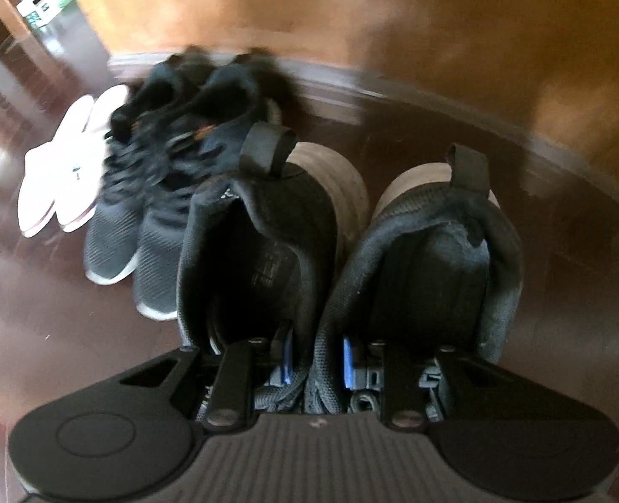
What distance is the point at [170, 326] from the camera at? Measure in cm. 33.9
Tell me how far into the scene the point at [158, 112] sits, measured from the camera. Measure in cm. 24.7
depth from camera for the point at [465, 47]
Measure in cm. 17.8
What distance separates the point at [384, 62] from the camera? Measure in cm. 22.6
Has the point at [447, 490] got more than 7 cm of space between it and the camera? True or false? False.
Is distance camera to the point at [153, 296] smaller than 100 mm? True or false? False.
